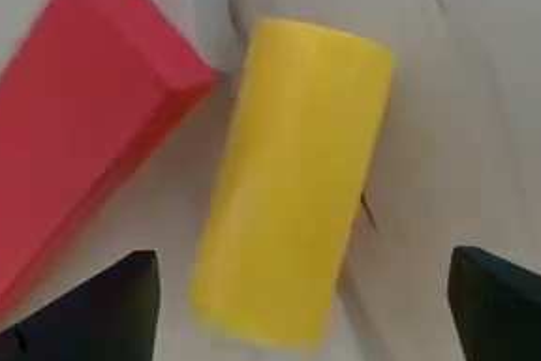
**Question:** If the arm carries something sideways from the yellow cylinder at column 292, row 179 to the red wedge, which direction does it move across the picture, right or left?
**Answer:** left

**Question:** Suppose a half-photo thumbnail must include the red wedge. Which half, right or left, should it show?
**Answer:** left

